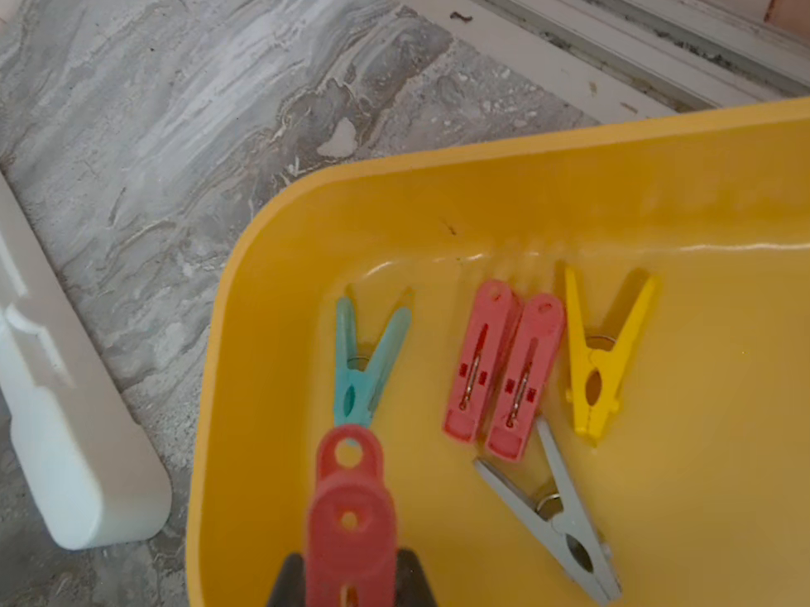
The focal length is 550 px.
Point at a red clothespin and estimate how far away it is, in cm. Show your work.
Location: (349, 560)
Edge pixels: (305, 598), (395, 598)
Size in the image = 395 - 305 = 90 px
True size: about 1.3 cm
Distance = focal length * true size / size in the image = 550 * 1.3 / 90 = 7.9 cm
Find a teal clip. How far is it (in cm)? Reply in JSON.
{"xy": [361, 384], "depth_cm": 22.8}
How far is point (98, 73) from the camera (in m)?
0.377
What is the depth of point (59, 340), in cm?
29.2
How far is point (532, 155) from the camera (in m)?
0.171
